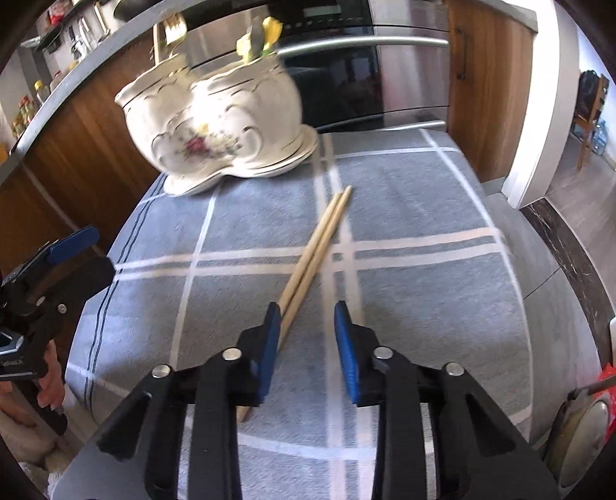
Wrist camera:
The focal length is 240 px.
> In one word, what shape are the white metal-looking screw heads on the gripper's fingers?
Round
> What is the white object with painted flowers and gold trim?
A ceramic utensil holder
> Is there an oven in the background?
Yes, there is.
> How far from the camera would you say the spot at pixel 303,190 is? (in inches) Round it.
8 inches
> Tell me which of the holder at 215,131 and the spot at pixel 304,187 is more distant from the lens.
the spot at pixel 304,187
